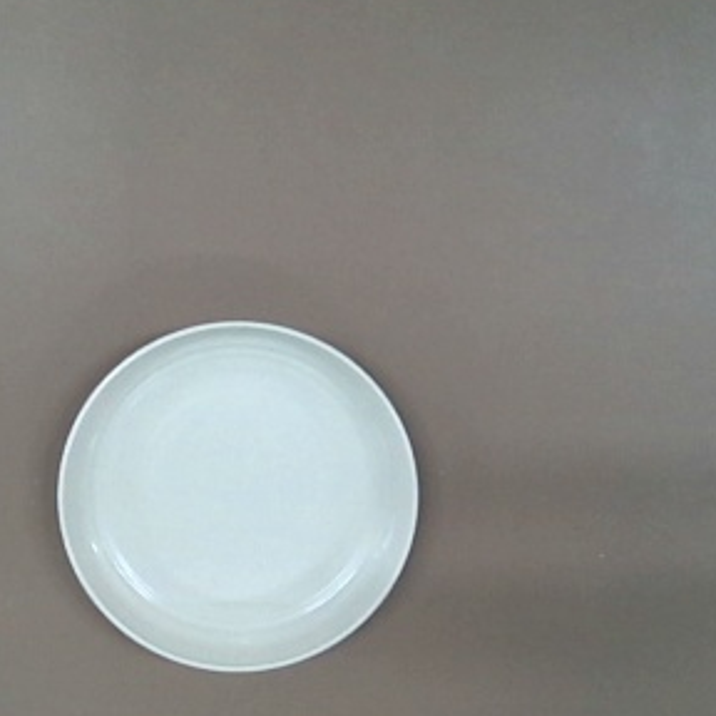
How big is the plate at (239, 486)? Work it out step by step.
True size: about 19.8 cm
Edges: (58, 495), (416, 495)
Apparent size = 416 - 58 = 358 px
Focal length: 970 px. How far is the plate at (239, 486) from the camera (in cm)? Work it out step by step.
Distance = focal length * true size / apparent size = 970 * 19.8 / 358 = 53.6 cm
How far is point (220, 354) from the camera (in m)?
0.531
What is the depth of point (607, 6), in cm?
51.6
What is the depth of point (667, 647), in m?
0.572
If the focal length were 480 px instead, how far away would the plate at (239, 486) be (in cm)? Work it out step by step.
Distance = focal length * true size / apparent size = 480 * 19.8 / 358 = 26.5 cm
